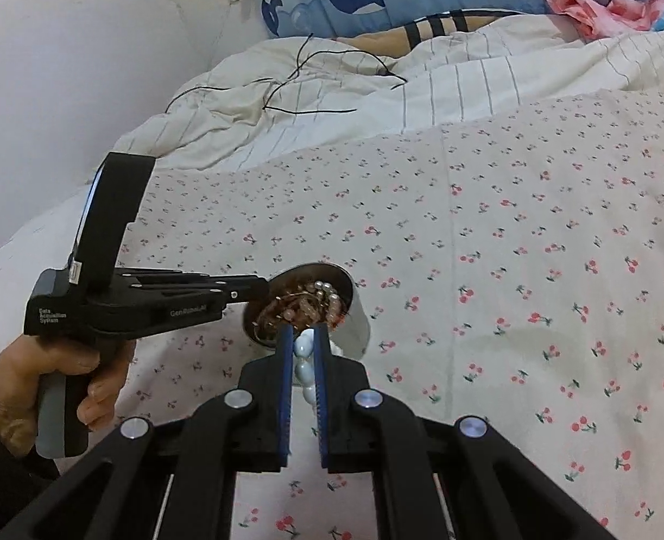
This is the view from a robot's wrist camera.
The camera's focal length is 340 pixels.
**The point at (130, 318) is how far from the camera?
a: 14.8 centimeters
b: 8.7 centimeters**
a

**i need the depth for the point at (296, 238)
a: 12.1 centimeters
b: 22.2 centimeters
c: 40.9 centimeters**
c

**Which of the point at (99, 349) and the point at (509, 240) is the camera farther from?
a: the point at (99, 349)
b: the point at (509, 240)**
b

